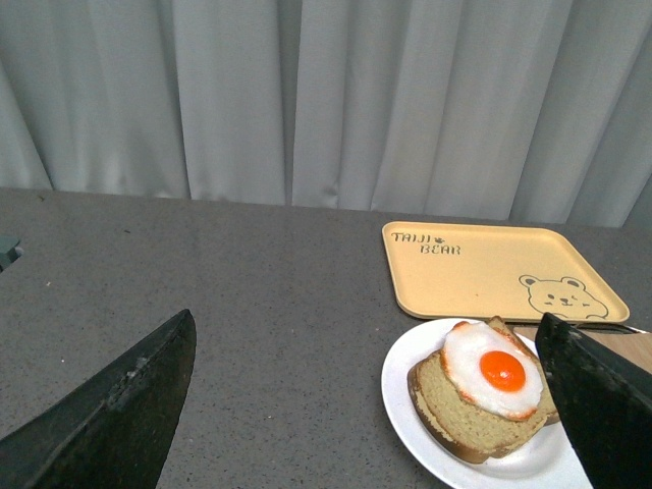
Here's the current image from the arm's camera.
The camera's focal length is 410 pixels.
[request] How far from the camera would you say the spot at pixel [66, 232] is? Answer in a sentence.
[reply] The picture puts the spot at pixel [66, 232] at a depth of 63.5cm.
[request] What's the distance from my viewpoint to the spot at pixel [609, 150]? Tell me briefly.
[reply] The depth at the spot at pixel [609, 150] is 69.0cm.
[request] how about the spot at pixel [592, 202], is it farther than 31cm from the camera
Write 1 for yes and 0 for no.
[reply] 1
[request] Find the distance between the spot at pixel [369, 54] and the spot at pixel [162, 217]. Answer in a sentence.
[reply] The segment joining the spot at pixel [369, 54] and the spot at pixel [162, 217] has a length of 42.3cm.
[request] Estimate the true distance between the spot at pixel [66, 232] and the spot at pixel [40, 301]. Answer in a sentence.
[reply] The spot at pixel [66, 232] and the spot at pixel [40, 301] are 16.9cm apart.
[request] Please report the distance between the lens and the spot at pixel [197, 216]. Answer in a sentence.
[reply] Relative to the camera, the spot at pixel [197, 216] sits at a depth of 69.5cm.
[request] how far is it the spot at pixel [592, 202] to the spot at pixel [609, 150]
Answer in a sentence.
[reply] The segment joining the spot at pixel [592, 202] and the spot at pixel [609, 150] has a length of 9.9cm.
